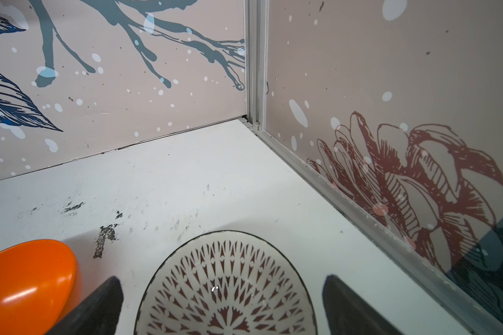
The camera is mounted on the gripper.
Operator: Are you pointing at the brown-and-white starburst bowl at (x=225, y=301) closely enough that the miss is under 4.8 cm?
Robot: Nope
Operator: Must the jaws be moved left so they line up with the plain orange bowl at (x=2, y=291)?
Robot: Yep
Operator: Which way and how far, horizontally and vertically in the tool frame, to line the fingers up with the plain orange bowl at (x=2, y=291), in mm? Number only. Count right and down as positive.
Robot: (-189, 80)
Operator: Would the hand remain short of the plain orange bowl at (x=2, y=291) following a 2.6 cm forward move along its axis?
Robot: Yep
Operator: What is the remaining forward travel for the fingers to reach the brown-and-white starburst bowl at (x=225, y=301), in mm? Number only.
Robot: 47
